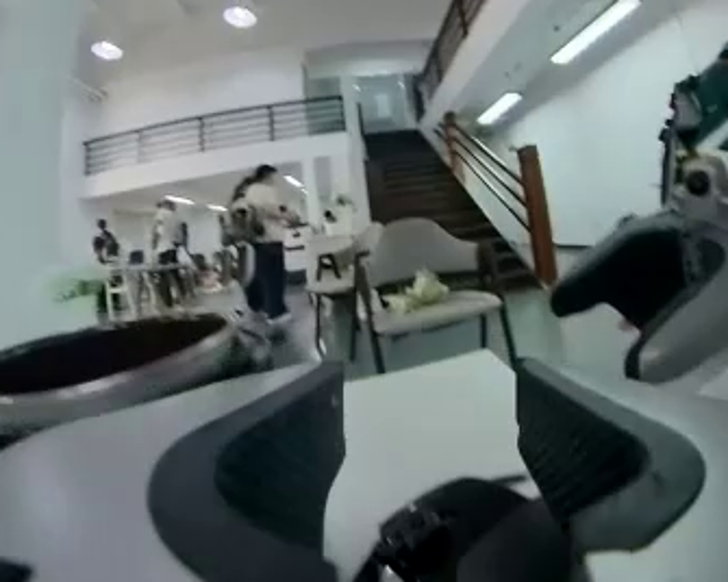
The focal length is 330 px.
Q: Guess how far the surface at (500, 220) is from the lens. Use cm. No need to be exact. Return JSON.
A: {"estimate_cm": 345}
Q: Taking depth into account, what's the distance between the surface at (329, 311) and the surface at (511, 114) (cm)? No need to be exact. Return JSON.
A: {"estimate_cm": 399}
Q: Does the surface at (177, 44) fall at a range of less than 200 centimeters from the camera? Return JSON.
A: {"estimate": false}
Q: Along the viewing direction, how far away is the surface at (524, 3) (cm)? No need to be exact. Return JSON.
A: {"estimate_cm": 165}
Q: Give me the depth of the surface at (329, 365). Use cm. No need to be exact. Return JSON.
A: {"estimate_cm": 10}
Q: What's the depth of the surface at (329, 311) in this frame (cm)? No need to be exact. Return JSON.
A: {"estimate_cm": 323}
